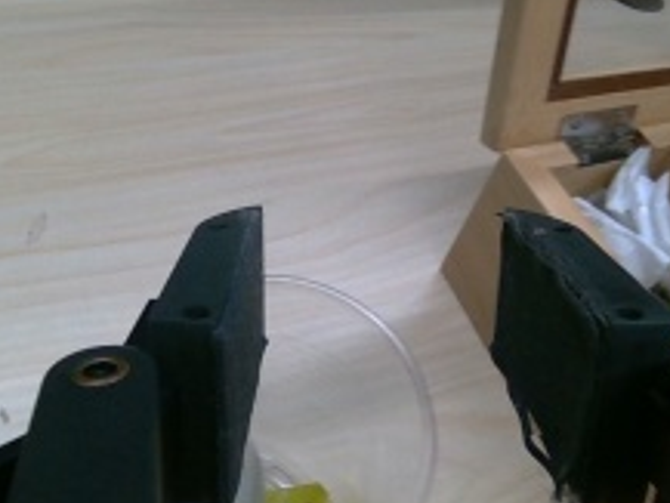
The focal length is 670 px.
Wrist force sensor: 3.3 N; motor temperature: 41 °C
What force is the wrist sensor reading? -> 3.3 N
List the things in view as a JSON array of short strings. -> ["gripper jaws", "wood-grain surface", "clear round-rimmed item", "yellow-green item", "wooden box", "metal hinge", "white crumpled material"]
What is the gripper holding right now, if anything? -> Nothing; the jaws are open.
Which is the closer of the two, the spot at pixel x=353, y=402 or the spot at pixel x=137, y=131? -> It looks like the spot at pixel x=353, y=402 is nearer.
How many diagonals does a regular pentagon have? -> A regular pentagon has five diagonals.
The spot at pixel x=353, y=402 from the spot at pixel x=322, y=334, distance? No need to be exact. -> roughly 3 centimetres
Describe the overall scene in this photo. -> Two dark gripper jaws reach over a pale wood-grain surface. Below and between them is a clear item with a round rim and something yellow-green near the bottom of the view. To the right is an open wooden box with a metal hinge and white, crumpled material inside.
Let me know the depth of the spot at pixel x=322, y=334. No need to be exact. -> It's 27 centimetres away.
